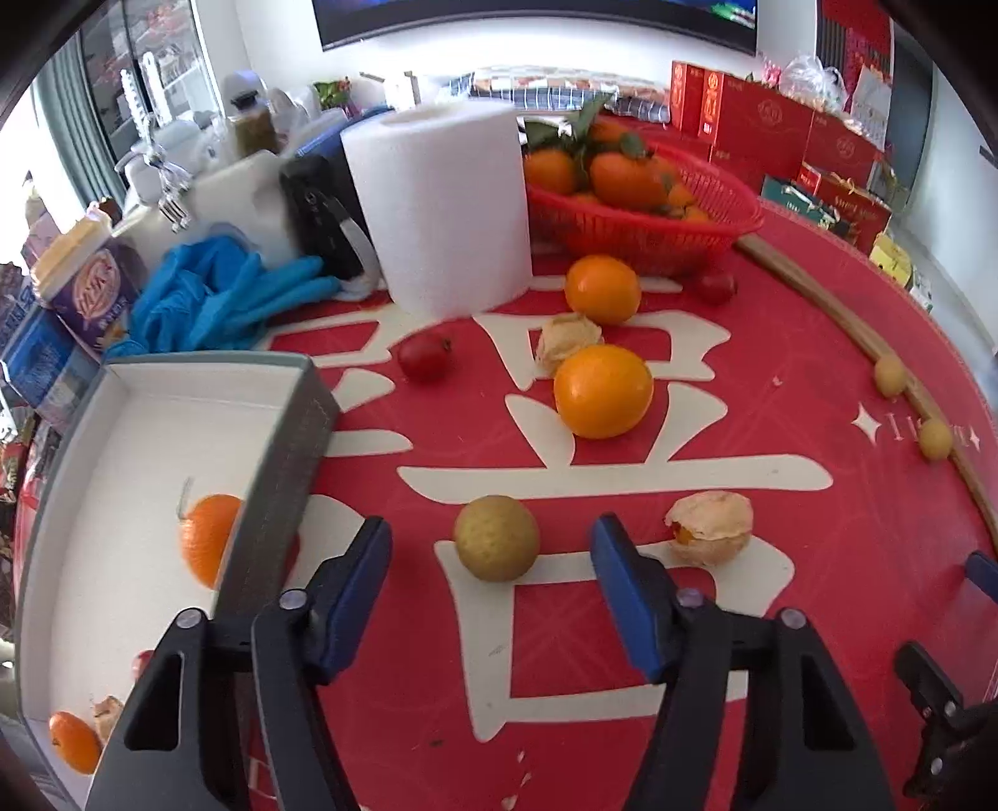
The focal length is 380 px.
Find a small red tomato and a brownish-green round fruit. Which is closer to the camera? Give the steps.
Small red tomato: pixel (426, 354), depth ≈ 15.6 cm
Brownish-green round fruit: pixel (496, 538), depth ≈ 10.7 cm
Compare the depths: 10.7 < 15.6
Closer: brownish-green round fruit
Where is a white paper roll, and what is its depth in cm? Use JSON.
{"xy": [440, 206], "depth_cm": 14.0}
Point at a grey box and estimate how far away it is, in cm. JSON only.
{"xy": [284, 450], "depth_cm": 12.2}
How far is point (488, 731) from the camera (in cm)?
9.1
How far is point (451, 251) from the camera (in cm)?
15.9
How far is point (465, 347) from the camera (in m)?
0.178
